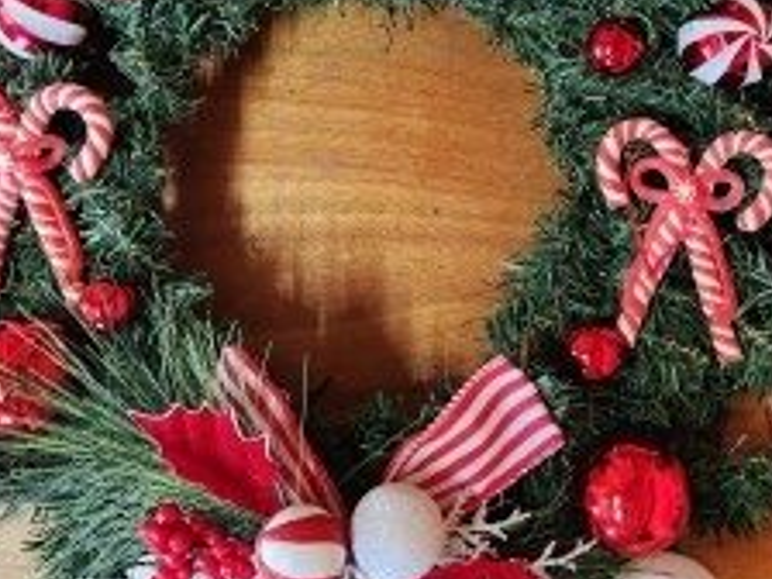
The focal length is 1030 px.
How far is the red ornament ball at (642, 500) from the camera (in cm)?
59.3
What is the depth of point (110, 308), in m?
0.593
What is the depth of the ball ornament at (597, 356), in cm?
60.0
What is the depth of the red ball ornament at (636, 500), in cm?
59.3
